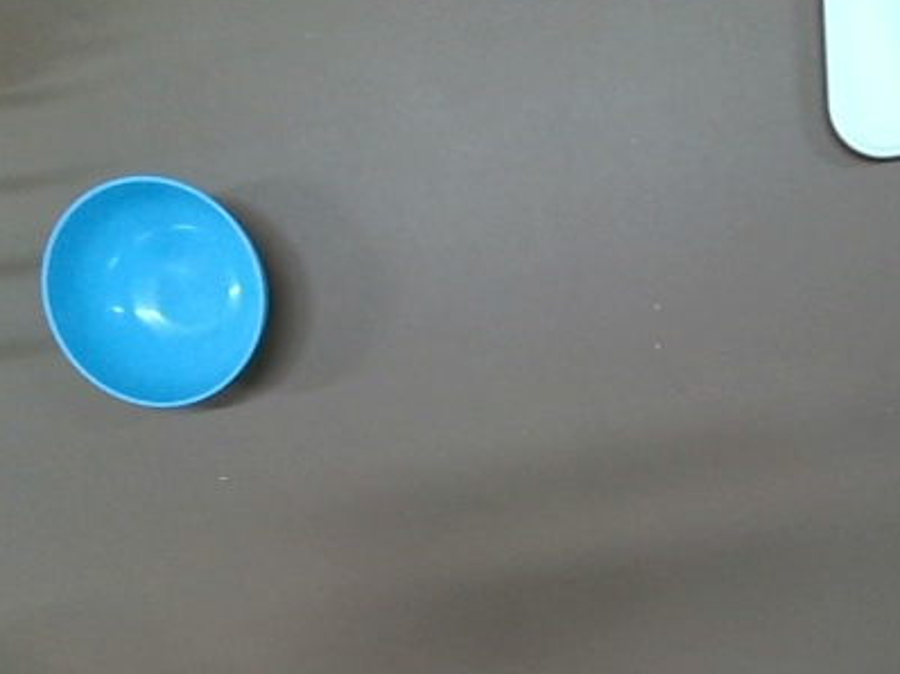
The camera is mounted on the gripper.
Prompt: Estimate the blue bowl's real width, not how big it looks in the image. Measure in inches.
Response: 5.3 in

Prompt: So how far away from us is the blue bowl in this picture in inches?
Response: 21.8 in

